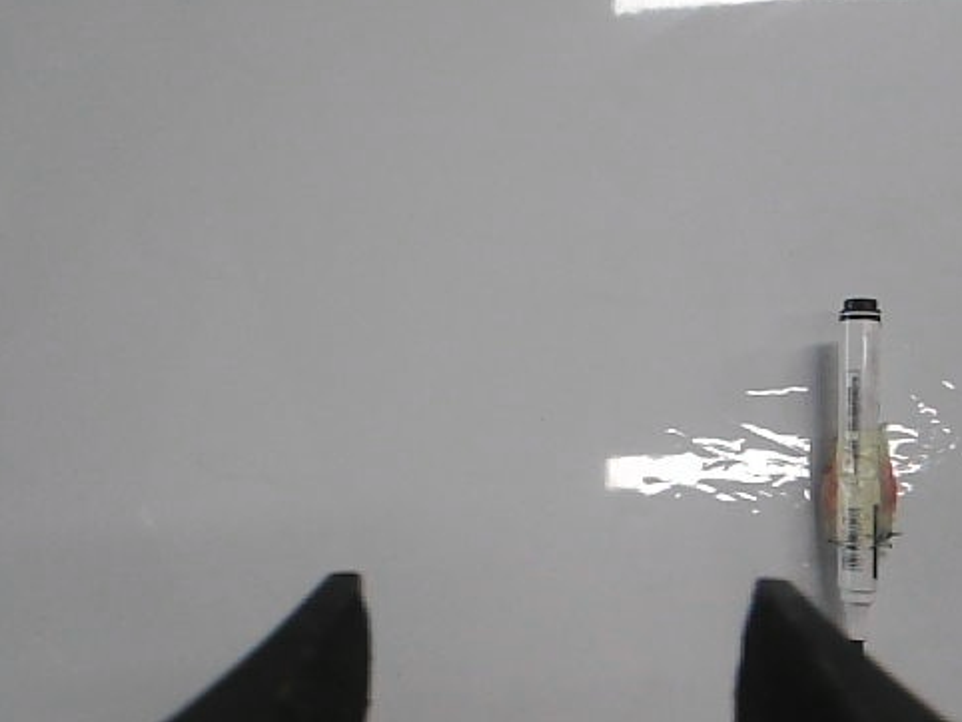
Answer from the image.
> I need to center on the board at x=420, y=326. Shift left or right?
left
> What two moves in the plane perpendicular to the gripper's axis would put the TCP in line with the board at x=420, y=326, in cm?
left 5.2, down 5.5
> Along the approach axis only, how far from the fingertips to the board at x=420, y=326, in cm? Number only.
28.7
